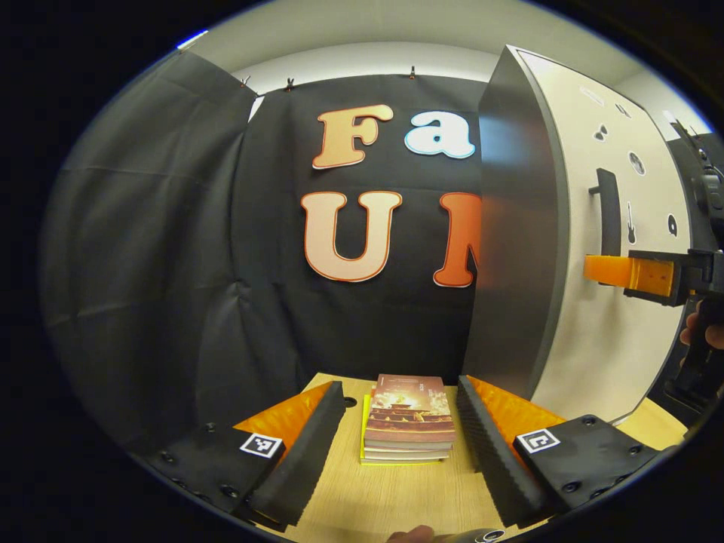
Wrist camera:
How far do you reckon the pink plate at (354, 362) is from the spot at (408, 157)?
I can't see the pink plate here.

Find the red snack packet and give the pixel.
This photo doesn't show any red snack packet.

